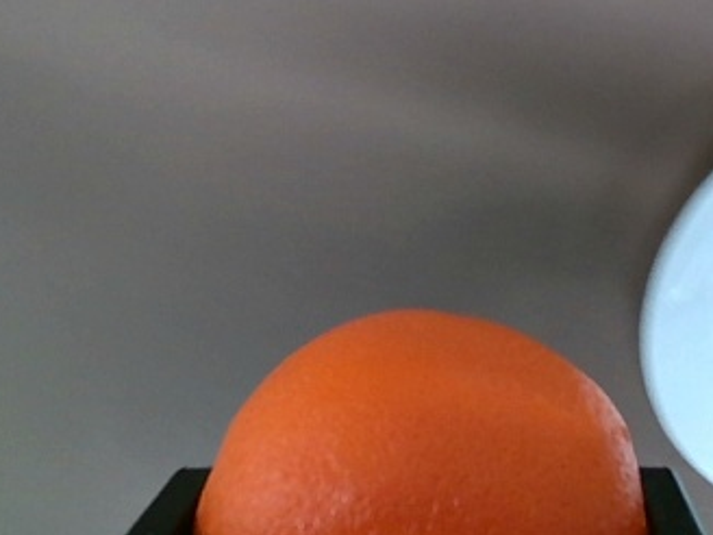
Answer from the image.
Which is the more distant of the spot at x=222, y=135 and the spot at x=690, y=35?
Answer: The spot at x=222, y=135.
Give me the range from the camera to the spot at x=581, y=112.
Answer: 32.8 centimetres.
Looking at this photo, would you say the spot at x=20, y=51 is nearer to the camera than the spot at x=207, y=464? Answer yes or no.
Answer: Yes.
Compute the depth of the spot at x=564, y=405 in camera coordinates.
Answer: 13.8 centimetres.
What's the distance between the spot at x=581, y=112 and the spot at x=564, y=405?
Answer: 21.5 centimetres.
